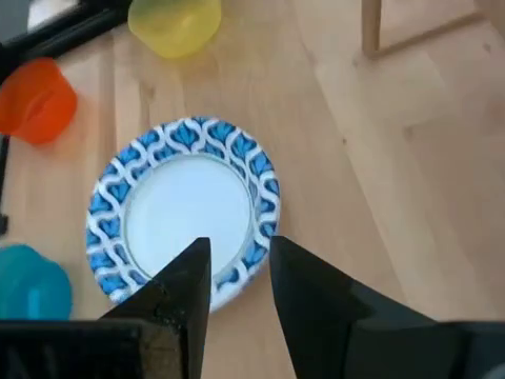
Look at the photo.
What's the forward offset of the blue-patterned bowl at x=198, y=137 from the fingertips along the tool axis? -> Roughly 22.9 cm.
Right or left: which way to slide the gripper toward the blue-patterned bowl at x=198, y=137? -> Left.
